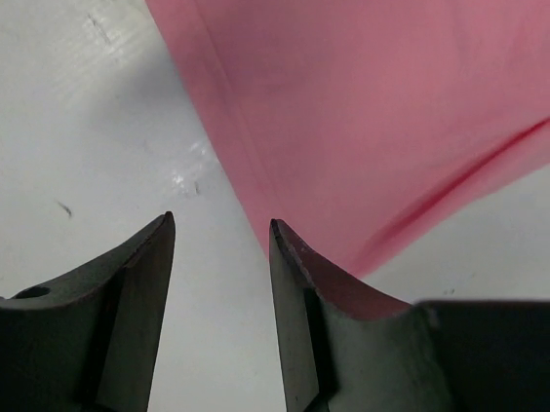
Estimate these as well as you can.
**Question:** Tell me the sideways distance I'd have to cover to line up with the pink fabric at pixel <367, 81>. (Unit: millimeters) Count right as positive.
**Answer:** +77

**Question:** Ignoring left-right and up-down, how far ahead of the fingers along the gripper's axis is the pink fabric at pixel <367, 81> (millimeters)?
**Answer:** 97

